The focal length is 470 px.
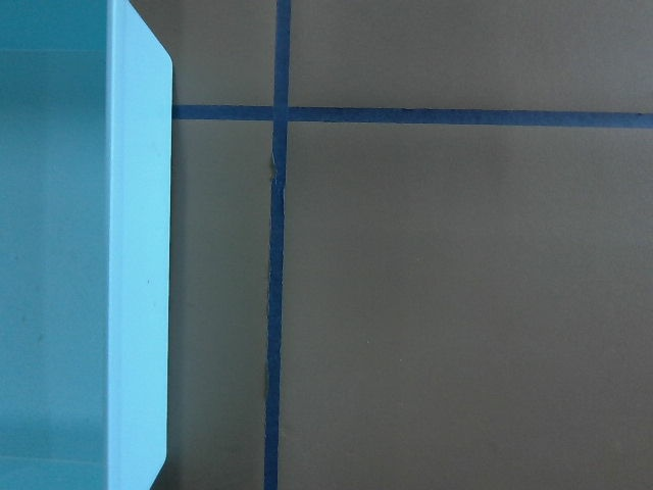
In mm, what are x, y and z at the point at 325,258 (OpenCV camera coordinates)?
(-1, 11, 341)

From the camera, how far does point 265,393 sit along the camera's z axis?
0.35 metres

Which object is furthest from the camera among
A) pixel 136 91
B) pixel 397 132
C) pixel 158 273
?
pixel 397 132

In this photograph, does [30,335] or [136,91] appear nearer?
[136,91]

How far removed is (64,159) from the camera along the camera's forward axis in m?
0.34

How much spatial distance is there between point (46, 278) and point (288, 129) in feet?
0.68

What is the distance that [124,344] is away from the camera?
25.4 centimetres

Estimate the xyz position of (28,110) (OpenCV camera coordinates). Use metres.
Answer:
(-0.216, -0.096, 0.340)

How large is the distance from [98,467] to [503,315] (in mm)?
320

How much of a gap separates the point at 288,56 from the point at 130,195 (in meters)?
0.15

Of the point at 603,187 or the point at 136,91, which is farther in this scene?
the point at 603,187

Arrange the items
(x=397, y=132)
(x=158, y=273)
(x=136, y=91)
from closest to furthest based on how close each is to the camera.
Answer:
1. (x=136, y=91)
2. (x=158, y=273)
3. (x=397, y=132)

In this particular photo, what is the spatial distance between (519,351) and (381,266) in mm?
117

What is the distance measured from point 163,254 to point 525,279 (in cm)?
25.6

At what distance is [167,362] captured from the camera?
349 mm

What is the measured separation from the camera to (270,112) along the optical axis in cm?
33.6

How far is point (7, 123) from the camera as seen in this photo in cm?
34.1

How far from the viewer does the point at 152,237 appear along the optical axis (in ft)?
0.98

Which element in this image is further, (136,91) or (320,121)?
(320,121)

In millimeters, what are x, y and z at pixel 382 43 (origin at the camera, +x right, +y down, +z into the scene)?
(38, -140, 330)

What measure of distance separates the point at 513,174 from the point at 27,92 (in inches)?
13.90

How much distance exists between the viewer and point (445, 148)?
1.093ft

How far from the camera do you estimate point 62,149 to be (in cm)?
34.0
